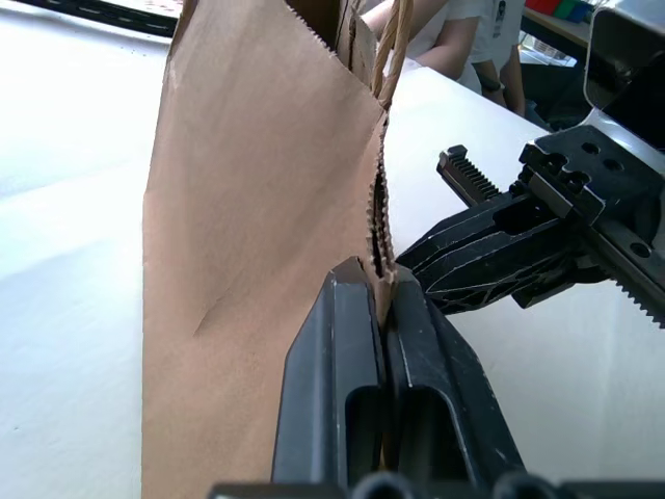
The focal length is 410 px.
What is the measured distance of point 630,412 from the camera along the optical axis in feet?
0.745

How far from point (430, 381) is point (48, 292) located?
7.02 inches

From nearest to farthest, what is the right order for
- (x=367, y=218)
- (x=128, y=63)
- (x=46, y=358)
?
(x=367, y=218) < (x=46, y=358) < (x=128, y=63)

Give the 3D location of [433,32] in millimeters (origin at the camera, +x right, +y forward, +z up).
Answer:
(206, 831, 451)

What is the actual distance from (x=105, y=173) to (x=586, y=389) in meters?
0.304

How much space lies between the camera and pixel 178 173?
18.5cm

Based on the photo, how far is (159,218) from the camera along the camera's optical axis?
0.200 meters

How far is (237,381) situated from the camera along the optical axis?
0.399 ft

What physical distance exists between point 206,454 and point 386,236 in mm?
93

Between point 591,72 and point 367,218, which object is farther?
point 591,72

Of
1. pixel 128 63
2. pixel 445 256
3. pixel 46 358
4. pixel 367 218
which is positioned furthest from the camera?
pixel 128 63

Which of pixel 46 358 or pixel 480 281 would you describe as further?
pixel 46 358

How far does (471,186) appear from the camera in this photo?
6.17 inches

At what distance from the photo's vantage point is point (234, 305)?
133mm

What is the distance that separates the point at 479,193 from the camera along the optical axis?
15.3cm

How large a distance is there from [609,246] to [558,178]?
26mm

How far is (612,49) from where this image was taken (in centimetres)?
13.1

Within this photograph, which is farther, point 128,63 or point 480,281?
point 128,63

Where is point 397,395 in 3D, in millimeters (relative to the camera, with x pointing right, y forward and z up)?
(10, 62, -22)

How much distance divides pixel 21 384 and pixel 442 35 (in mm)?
917

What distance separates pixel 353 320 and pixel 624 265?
0.095m

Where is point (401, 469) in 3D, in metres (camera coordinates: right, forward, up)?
(0.011, 0.066, -0.035)

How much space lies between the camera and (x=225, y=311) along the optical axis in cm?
13.7
